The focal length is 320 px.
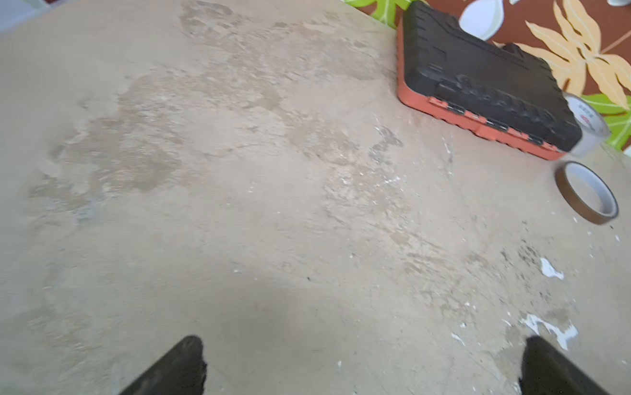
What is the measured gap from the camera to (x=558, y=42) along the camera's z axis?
0.470m

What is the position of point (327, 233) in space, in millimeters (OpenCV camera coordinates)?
(12, 29, 285)

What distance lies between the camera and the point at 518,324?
0.934ft

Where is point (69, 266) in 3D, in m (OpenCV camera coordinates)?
(-0.151, 0.039, 0.231)

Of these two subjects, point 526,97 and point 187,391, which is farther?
point 526,97

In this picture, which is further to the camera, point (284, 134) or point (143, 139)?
point (284, 134)

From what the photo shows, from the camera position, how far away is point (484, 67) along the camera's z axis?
408 mm

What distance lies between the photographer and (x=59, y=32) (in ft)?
1.063

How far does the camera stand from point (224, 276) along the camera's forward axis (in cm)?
24.8

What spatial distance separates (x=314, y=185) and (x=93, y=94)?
19.9 centimetres

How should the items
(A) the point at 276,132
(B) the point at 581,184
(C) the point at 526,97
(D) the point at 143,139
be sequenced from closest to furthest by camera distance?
1. (D) the point at 143,139
2. (A) the point at 276,132
3. (C) the point at 526,97
4. (B) the point at 581,184

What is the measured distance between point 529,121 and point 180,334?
16.94 inches

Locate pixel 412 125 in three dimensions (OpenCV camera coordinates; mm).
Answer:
(125, -86, 395)

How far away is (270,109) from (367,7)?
33.3 cm

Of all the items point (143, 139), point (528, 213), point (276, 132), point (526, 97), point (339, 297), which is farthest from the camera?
point (526, 97)

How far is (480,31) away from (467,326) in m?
0.462

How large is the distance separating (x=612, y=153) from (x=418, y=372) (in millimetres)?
565

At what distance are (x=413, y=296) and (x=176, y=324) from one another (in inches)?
6.99

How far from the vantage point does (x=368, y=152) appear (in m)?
0.349

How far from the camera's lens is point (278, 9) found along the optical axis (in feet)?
1.463

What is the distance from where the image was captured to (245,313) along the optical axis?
23.9 centimetres

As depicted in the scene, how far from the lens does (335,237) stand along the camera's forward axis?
0.936ft

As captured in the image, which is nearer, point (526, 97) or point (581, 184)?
point (526, 97)
